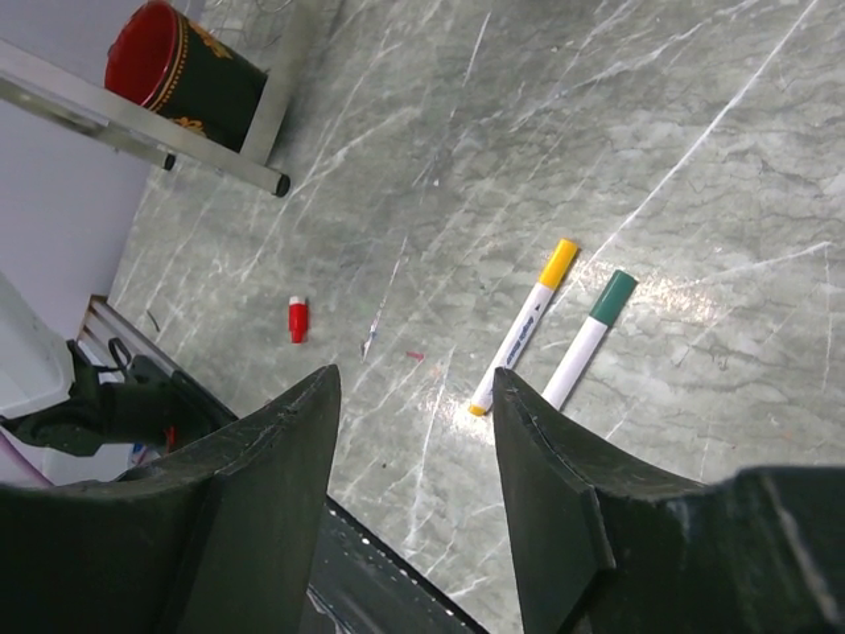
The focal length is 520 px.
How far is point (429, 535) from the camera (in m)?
0.342
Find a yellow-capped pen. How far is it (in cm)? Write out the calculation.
Pixel: (523, 326)
Opposite edges: (473, 414), (571, 242)
Size in the image = sqrt((571 - 473)^2 + (414 - 242)^2) = 198 px
Physical size ≈ 12.2 cm
Depth = focal length * physical size / size in the image = 520 * 12.2 / 198 = 32.0 cm
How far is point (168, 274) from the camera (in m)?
0.625
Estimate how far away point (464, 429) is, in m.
0.341
